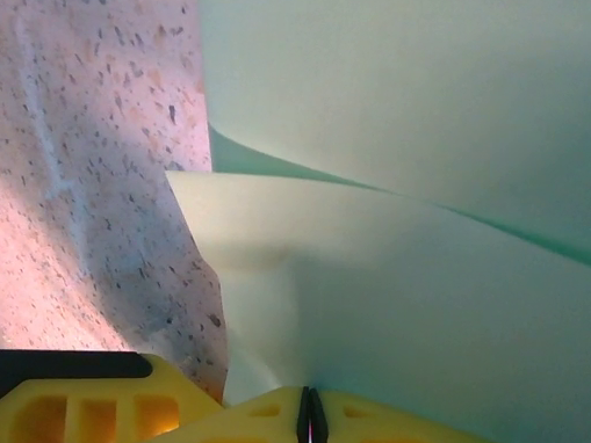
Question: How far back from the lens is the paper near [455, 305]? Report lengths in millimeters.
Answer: I'd say 62 mm.

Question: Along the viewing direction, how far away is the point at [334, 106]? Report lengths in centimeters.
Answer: The point at [334, 106] sits about 6.4 cm away.

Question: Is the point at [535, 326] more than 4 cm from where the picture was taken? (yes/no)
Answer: yes

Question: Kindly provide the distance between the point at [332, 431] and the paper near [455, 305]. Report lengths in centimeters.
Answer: Looks like 2.7 cm.

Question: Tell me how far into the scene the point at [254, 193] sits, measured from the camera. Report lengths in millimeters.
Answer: The point at [254, 193] sits about 81 mm away.

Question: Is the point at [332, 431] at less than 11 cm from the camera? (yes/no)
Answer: yes

